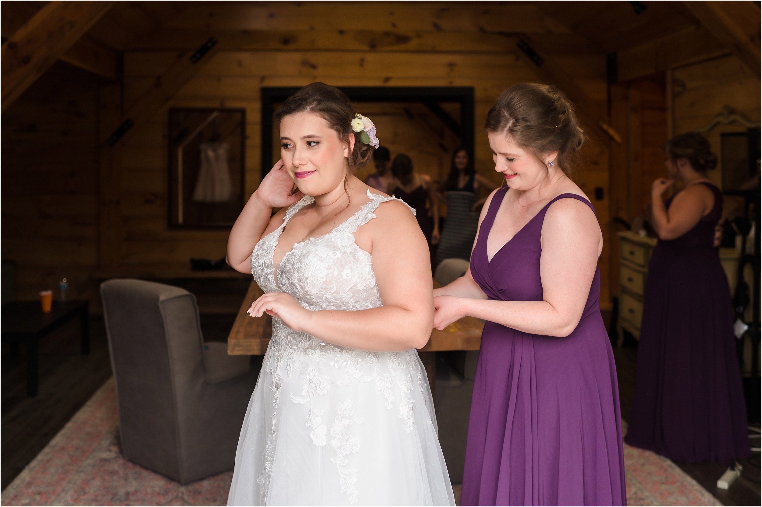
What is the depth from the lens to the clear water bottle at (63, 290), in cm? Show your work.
Edge pixels: (62, 277), (64, 301)
True span across the view ~ 18.2 cm
Span in the image = sqrt((64 - 62)**2 + (301 - 277)**2) = 24 px
Focal length ~ 680 px
Depth = focal length * true span / span in the image = 680 * 18.2 / 24 = 515.7 cm
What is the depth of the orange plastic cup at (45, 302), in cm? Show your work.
Edge pixels: (45, 290), (48, 312)
True span across the view ~ 16.2 cm
Span in the image = sqrt((48 - 45)**2 + (312 - 290)**2) = 22 px
Depth = focal length * true span / span in the image = 680 * 16.2 / 22 = 500.7 cm
